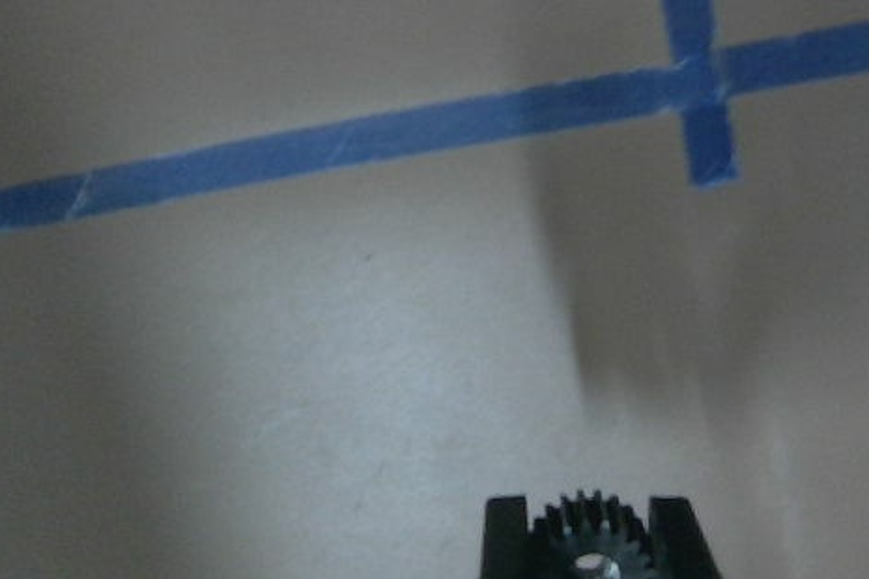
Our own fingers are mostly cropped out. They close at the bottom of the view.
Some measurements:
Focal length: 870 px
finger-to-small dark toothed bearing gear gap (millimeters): 13
